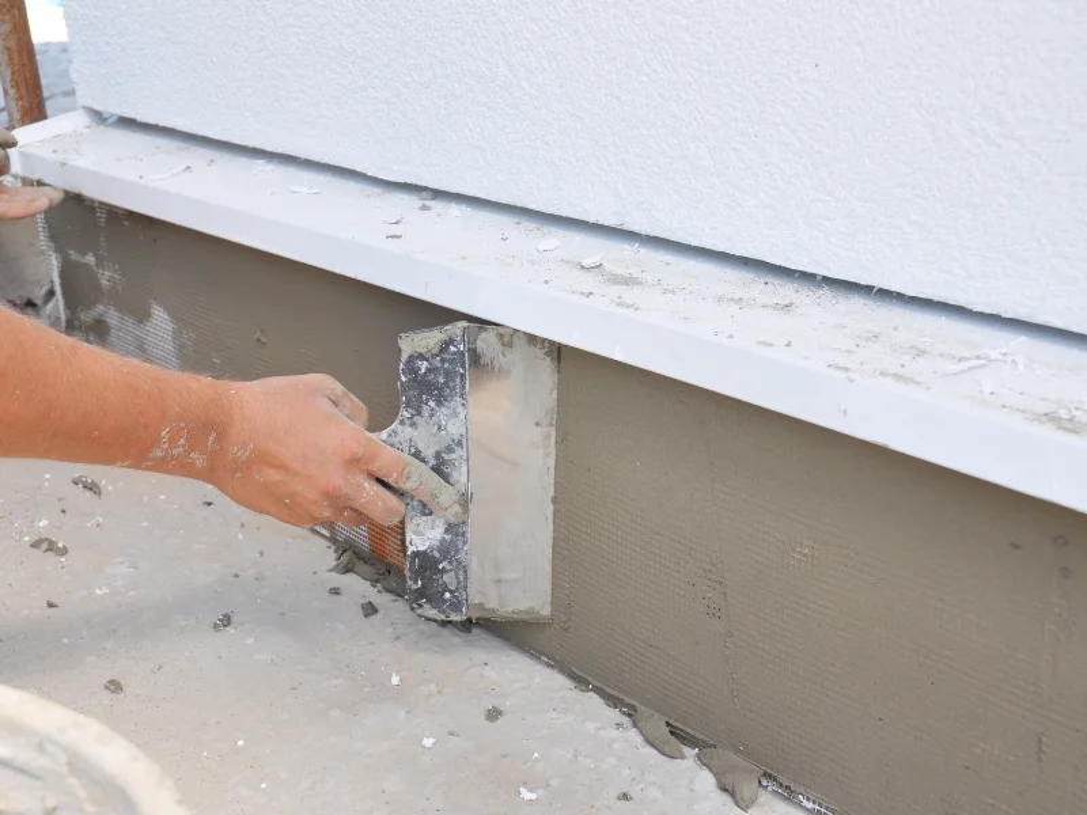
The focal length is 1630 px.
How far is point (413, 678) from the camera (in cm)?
125.6
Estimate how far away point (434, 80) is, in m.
1.26
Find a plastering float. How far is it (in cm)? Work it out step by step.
Position in the image: (485, 463)
Edges: (461, 618), (483, 328)
Size in pixels = sqrt((483 - 461)^2 + (618 - 328)^2) = 291 px
Actual size ≈ 21.5 cm
Distance = focal length * actual size / size in pixels = 1630 * 21.5 / 291 = 120.4 cm
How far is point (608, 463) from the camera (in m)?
1.17
